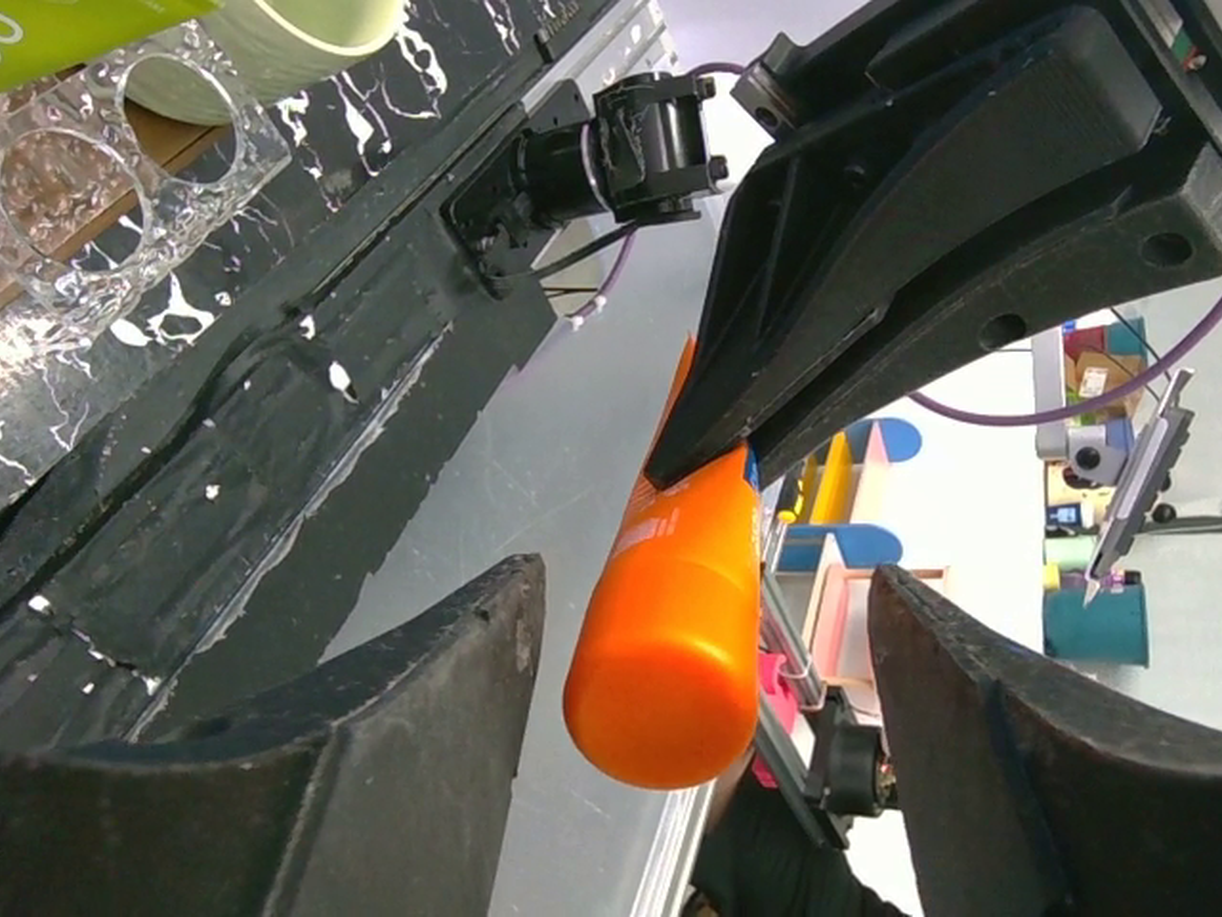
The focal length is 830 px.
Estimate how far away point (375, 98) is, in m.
0.458
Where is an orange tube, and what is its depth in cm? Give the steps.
Position in the image: (659, 702)
Endpoints: (586, 615), (756, 618)
Apparent size = sqrt((756 - 586)^2 + (618 - 615)^2) = 170 px
Physical size: about 2.6 cm
Depth = focal length * physical size / apparent size = 830 * 2.6 / 170 = 12.7 cm
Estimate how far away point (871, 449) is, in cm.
307.4
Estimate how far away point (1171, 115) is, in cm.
13.3
